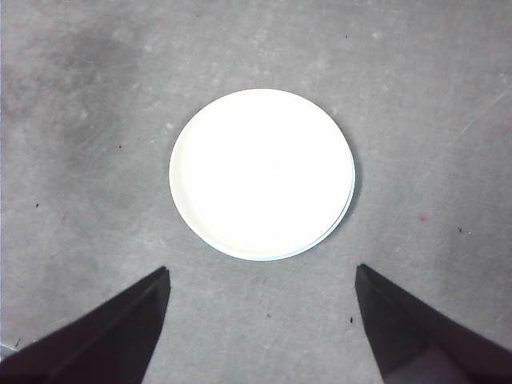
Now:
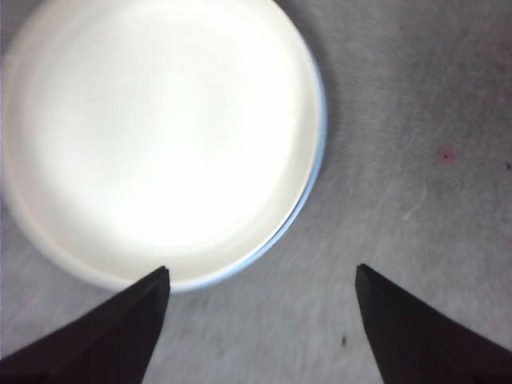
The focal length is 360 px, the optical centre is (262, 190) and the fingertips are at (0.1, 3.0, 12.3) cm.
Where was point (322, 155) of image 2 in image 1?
[350, 202]
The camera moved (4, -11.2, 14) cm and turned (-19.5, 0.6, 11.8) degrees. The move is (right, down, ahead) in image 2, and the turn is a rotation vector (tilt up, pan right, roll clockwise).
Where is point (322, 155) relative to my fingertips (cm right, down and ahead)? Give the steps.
Match in image 1: (350, 202)
Lens distortion: small
Corrected for the turn = (350, 202) rotated by (19.5, -0.6, -11.8) degrees = (338, 57)
Parallax in y = 57 − 155 = -98 px
Pixels from centre = 57 − 190 = -133 px
Depth = (focal length × move down − pixels from centre × move ahead) / parallax = (360 × (-11.2) − (-133) × 14) / (-98) = (-4032 − (-1862)) / (-98) = -2170 / (-98) = 22.1 cm
Right of the camera = (x − centre x) × depth / focal length = (322 − 262) × 22.1 / 360 = 3.7 cm
Down from the camera = (y − centre y) × depth / focal length = (155 − 190) × 22.1 / 360 = -2.1 cm
From the fingertips = (right, down, depth) − fingertips = (3.7, -2.1, 22.1) − (0.1, 3.0, 12.3) = (3.6, -5.1, 9.8) cm
Between the fingers? no
